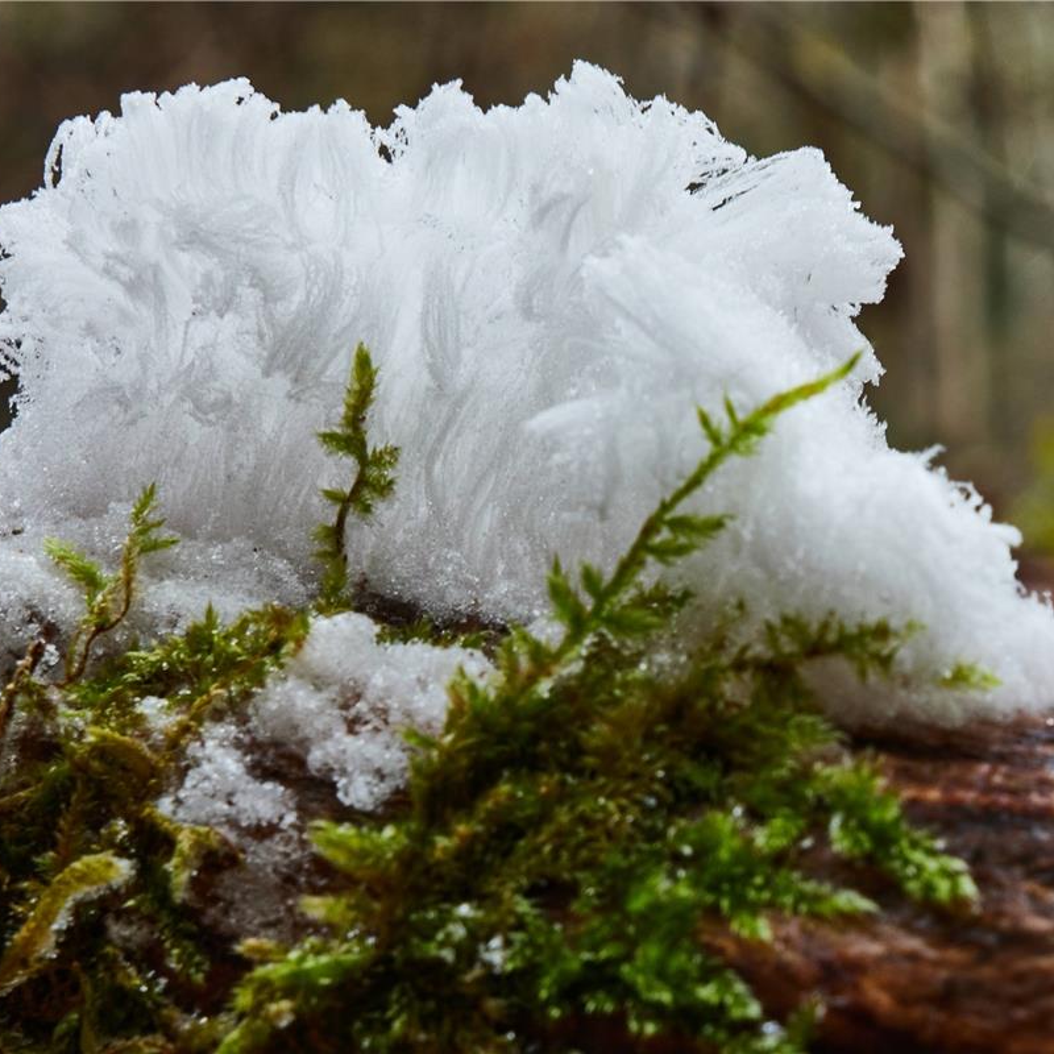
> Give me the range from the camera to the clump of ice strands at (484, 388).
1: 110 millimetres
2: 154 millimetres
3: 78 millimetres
2
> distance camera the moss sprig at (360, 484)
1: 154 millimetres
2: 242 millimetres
1
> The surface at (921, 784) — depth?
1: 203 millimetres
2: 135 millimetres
2
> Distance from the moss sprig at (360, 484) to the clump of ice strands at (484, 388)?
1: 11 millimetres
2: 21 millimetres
1
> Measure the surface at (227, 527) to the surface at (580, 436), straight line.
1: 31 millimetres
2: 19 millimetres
1
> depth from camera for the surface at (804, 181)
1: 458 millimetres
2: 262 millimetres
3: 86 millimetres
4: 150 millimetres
4
